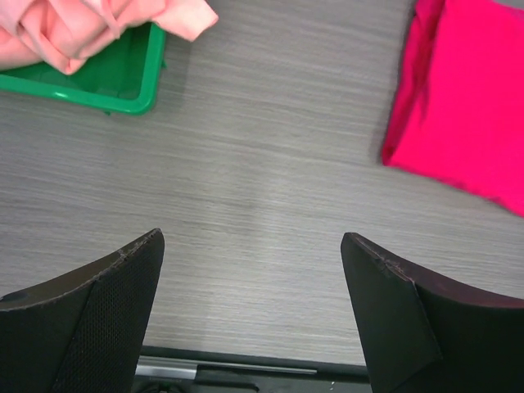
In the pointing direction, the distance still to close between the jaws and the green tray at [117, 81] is 8.8 in.
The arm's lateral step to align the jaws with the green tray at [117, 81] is 5.7 in left.
